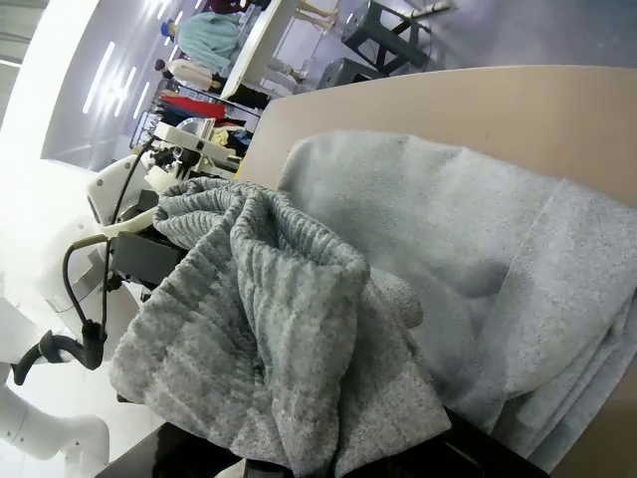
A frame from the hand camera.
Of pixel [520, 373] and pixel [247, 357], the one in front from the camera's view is pixel [247, 357].
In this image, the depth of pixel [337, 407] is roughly 83 mm.
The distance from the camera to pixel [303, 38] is 3675 mm.
